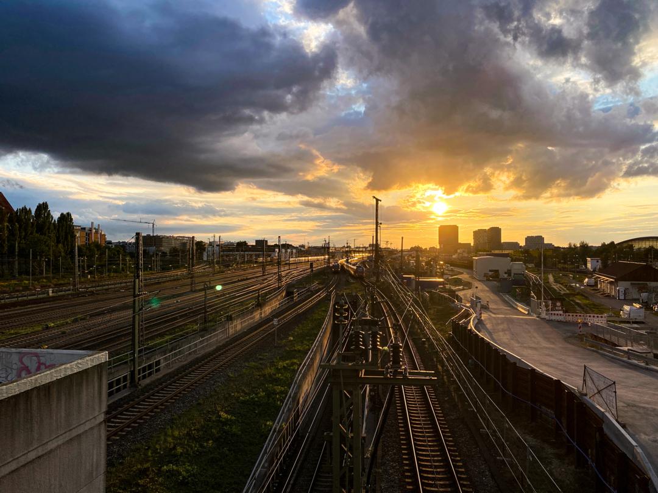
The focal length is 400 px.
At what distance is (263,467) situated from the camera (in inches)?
498

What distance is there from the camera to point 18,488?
5.90 m

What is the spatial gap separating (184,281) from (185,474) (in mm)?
53872

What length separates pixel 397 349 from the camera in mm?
10492

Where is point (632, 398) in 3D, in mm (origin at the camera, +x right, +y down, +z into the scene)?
(12086, 6074, 16109)

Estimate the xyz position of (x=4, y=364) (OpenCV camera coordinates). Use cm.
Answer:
(-694, 252, 866)

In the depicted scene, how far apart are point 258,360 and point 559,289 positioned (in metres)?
59.2

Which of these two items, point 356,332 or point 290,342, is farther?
point 290,342

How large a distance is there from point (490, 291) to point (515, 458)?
5465cm

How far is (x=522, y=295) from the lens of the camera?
58781mm

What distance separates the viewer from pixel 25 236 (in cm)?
7319

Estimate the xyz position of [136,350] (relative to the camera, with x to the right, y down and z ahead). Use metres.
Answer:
(-9.74, 5.24, 20.44)

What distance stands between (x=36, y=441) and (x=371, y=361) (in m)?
9.12

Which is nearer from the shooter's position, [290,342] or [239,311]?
[290,342]

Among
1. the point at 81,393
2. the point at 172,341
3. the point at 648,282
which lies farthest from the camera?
the point at 648,282

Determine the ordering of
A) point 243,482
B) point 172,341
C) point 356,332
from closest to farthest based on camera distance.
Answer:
point 356,332, point 243,482, point 172,341

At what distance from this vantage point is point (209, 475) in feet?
43.6

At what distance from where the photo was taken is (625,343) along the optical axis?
26.9 meters

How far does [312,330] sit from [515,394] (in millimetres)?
21602

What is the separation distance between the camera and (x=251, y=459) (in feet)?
47.8

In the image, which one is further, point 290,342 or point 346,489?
point 290,342

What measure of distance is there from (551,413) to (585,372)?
2.18 meters

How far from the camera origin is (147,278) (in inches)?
2366
